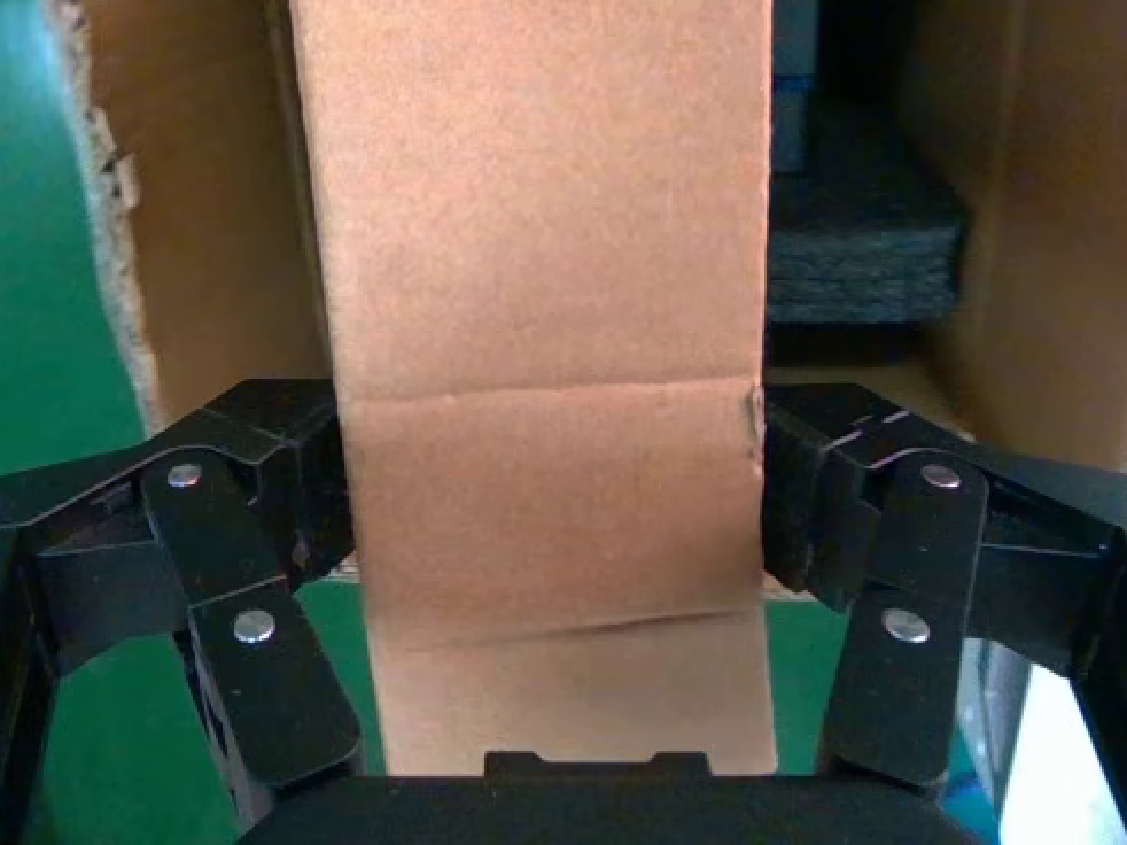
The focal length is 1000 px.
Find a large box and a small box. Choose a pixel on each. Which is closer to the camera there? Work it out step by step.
Large box: pixel (1096, 88), depth ≈ 30.8 cm
Small box: pixel (545, 154), depth ≈ 12.0 cm
Compare the depths: 12.0 < 30.8
Answer: small box
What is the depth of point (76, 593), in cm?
11.1
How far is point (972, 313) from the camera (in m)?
0.397
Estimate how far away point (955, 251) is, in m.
0.392
